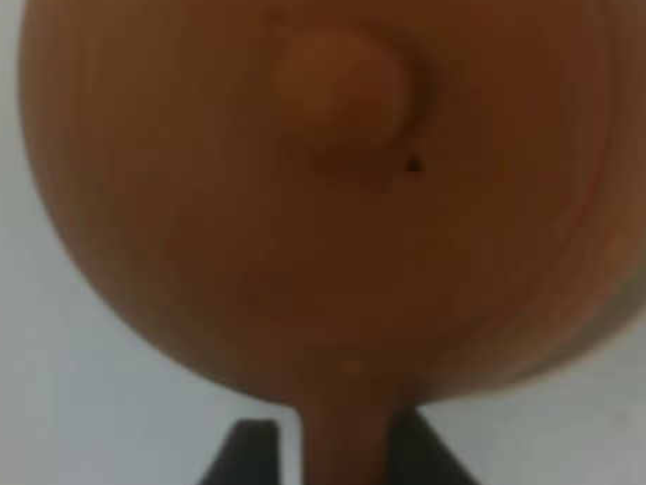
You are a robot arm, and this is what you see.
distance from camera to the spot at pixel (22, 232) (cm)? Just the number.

16.9

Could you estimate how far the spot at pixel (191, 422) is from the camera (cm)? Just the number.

16.9

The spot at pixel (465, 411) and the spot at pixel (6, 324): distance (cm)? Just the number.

9.4

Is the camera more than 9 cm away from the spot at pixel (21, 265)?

yes

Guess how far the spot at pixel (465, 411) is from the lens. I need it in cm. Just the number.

16.2

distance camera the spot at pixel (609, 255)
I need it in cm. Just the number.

15.3

